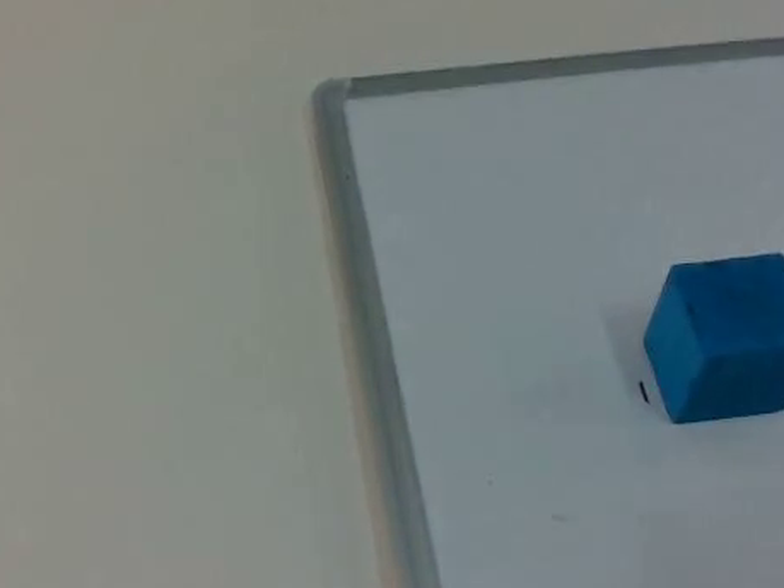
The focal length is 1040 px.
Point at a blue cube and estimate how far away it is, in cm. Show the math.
Pixel: (733, 337)
Endpoints: (724, 260), (742, 416)
Size in the image = √((742 − 724)² + (416 − 260)²) = 157 px
Physical size ≈ 6.7 cm
Depth = focal length × physical size / size in the image = 1040 × 6.7 / 157 = 44.4 cm
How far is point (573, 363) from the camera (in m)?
0.474
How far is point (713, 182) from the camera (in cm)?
54.4
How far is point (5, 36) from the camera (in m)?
0.625
